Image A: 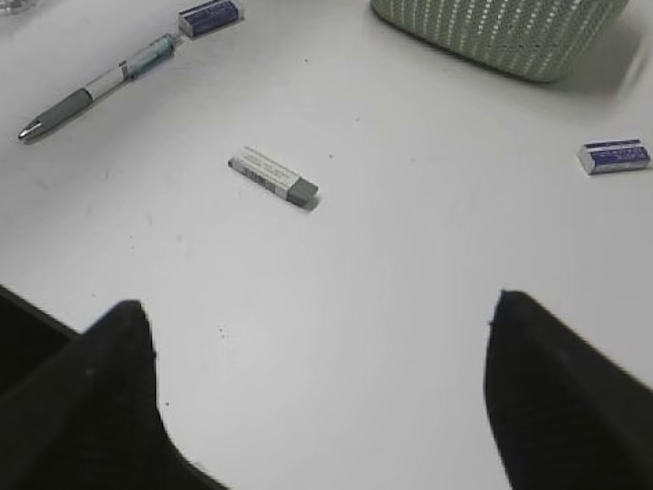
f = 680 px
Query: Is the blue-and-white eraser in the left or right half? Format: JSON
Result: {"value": "right"}
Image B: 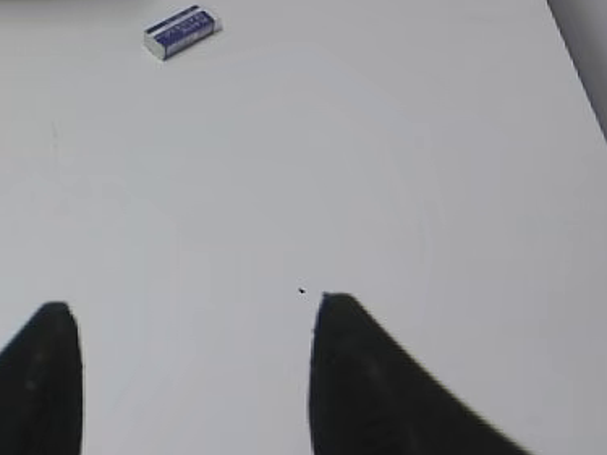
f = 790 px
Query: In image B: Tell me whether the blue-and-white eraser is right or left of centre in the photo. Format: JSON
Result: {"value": "left"}
